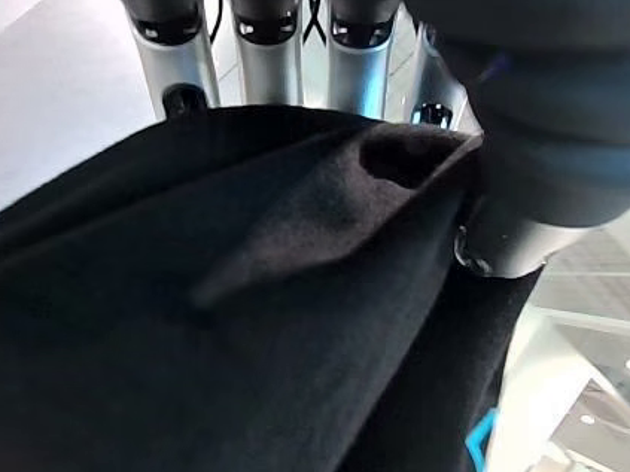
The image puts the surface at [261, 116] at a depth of 4.3 in.
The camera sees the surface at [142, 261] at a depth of 3.1 in.
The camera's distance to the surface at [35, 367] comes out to 2.7 in.
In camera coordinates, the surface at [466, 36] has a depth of 2.4 in.
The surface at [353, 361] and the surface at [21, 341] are 1.9 in apart.
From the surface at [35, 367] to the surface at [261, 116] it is 2.6 in.
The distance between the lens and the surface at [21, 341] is 2.8 in.
